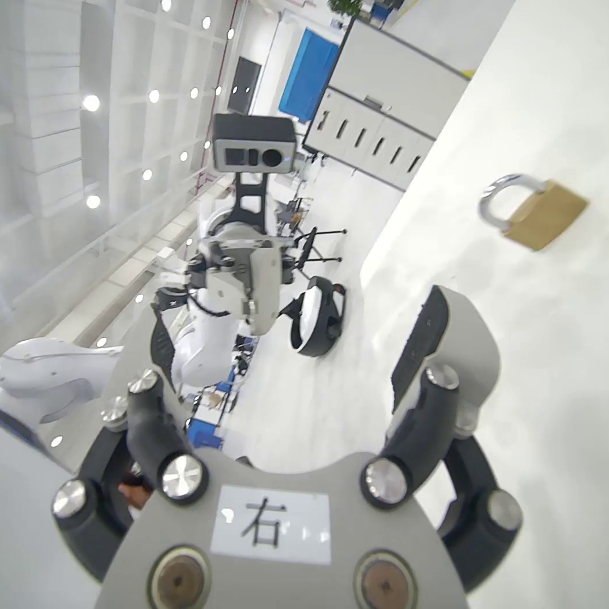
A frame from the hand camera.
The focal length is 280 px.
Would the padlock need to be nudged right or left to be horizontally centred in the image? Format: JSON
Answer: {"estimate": "left"}
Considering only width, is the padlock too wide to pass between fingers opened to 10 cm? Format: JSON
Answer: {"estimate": false}
